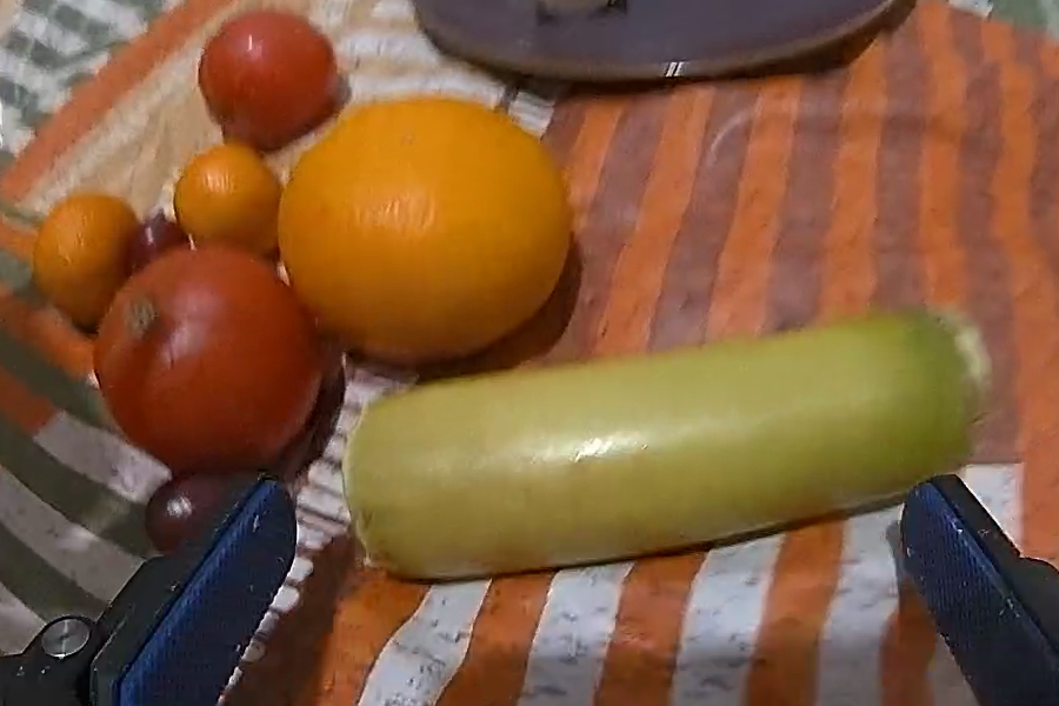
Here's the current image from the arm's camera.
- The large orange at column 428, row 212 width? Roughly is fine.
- 6 cm
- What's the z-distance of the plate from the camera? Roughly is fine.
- 23 cm
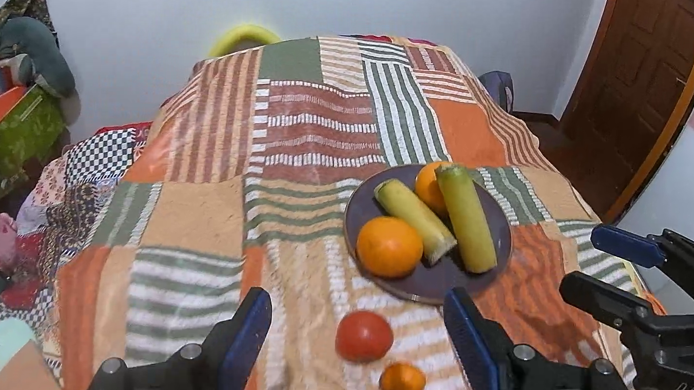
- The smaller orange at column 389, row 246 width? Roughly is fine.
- 6 cm
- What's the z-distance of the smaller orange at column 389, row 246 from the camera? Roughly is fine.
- 26 cm
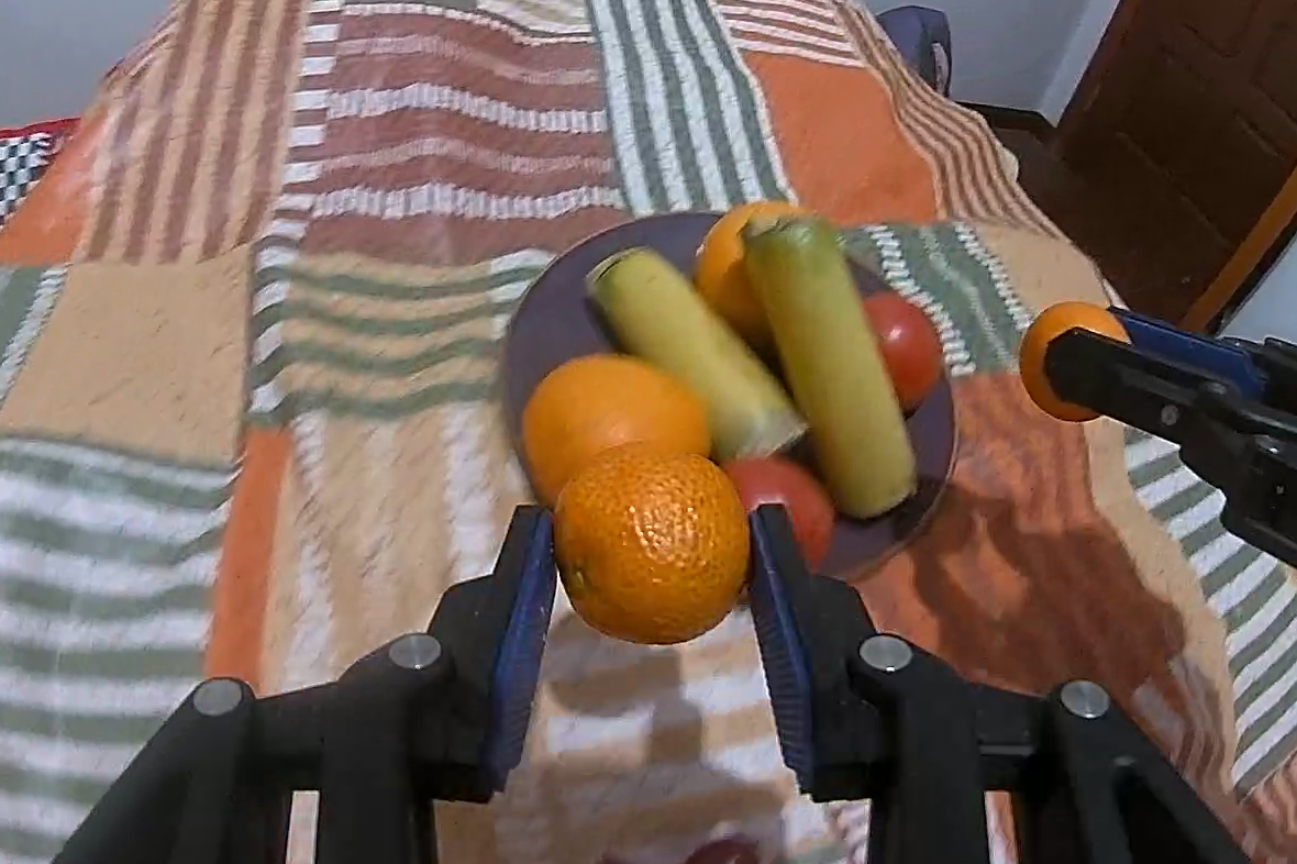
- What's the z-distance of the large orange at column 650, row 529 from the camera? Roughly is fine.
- 11 cm
